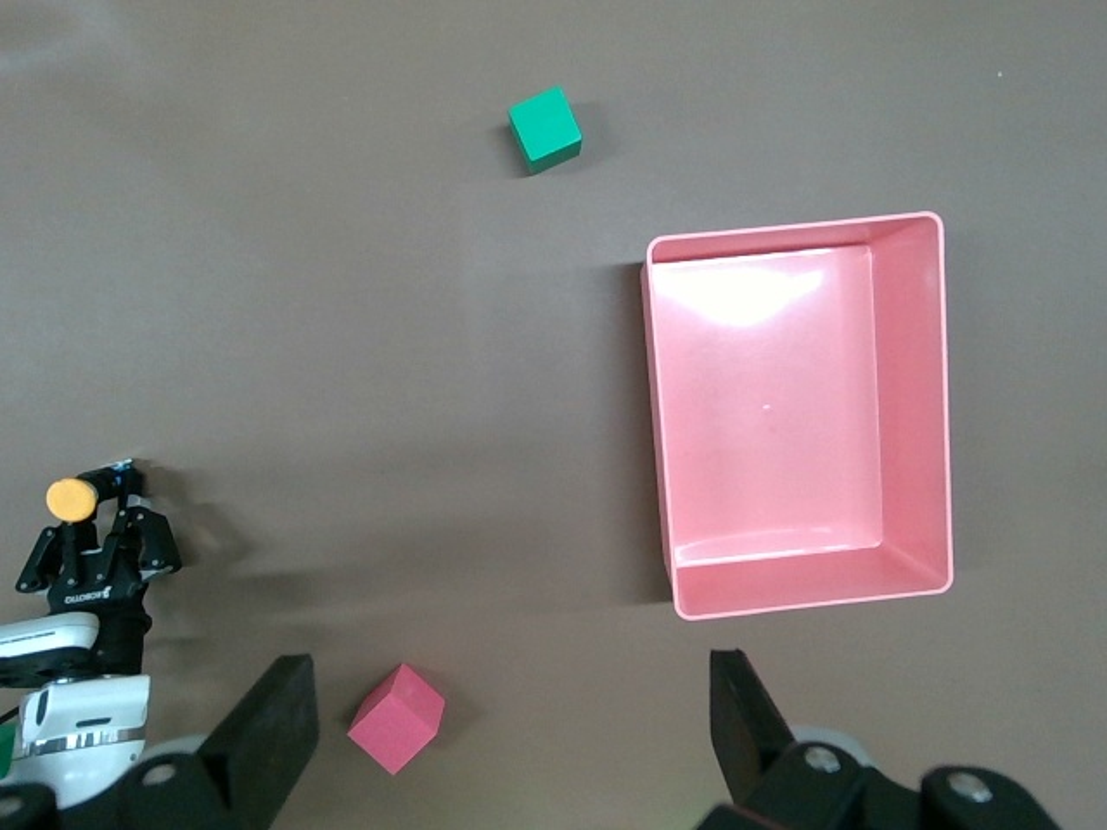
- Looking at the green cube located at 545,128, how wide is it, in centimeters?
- approximately 5.4 centimeters
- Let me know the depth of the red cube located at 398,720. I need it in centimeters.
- approximately 61.4 centimeters
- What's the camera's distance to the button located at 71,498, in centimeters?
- approximately 55.8 centimeters
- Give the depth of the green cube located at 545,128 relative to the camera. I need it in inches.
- approximately 22.4 inches
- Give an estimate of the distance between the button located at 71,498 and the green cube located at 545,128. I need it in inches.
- approximately 20.0 inches
